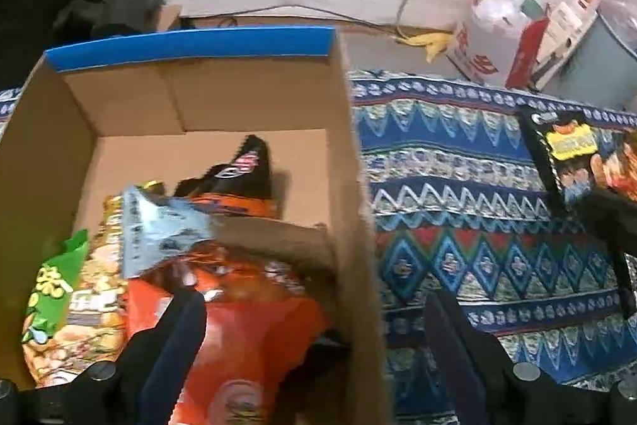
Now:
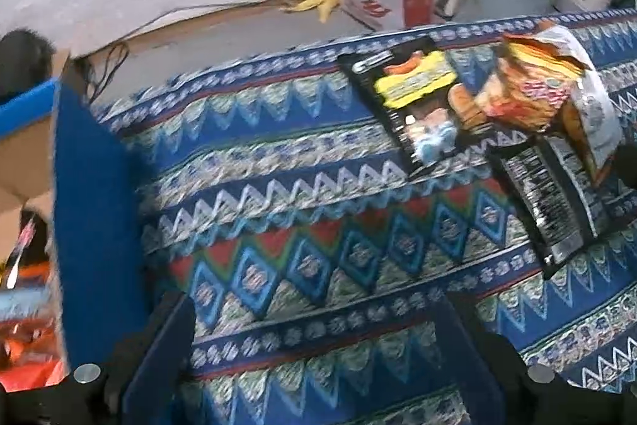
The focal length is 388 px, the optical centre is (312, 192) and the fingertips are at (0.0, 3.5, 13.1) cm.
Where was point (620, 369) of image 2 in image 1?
out of view
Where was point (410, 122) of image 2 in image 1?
[564, 173]
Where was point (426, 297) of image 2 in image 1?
[555, 311]
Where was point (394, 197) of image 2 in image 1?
[542, 228]
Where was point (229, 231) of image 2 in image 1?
[433, 219]
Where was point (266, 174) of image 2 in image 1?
[461, 180]
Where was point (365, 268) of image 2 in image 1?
[521, 277]
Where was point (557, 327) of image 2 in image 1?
[628, 357]
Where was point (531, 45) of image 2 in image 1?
out of view
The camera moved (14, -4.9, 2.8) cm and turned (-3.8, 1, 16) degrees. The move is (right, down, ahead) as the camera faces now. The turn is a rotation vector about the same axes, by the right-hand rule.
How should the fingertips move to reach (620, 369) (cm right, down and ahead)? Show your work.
In image 1: out of view, so can't triangulate
Depth by eye ≈ 20.0 cm
Right of the camera ≈ 23.4 cm
Down from the camera ≈ 13.4 cm
Offset = (right, down, depth) - fingertips = (23.4, 13.4, 20.0) - (0.0, 3.5, 13.1) = (23.4, 9.9, 6.9) cm
If I closed now, would that point be between the fingertips? no
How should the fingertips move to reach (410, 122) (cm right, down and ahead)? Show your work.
In image 1: (564, 173)
Lens distortion: too large to triangulate
Depth by eye ≈ 27.4 cm
Right of the camera ≈ 7.1 cm
Down from the camera ≈ -5.1 cm
Offset = (right, down, depth) - fingertips = (7.1, -5.1, 27.4) - (0.0, 3.5, 13.1) = (7.1, -8.6, 14.3) cm
If I closed now, would that point be between the fingertips? no
